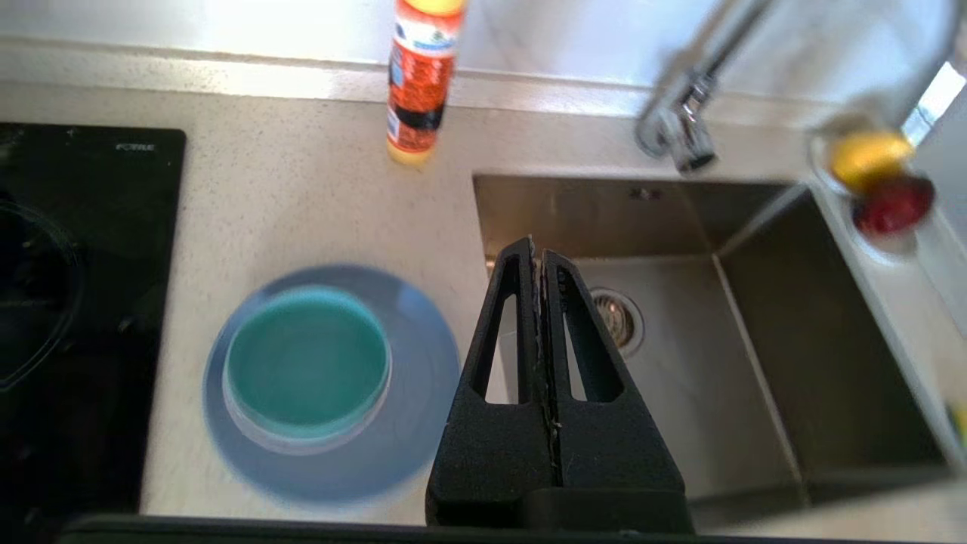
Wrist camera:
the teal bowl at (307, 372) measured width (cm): 13.4
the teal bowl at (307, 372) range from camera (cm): 38.3
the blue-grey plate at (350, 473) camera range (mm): 388
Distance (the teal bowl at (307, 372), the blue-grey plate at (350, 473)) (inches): 3.4
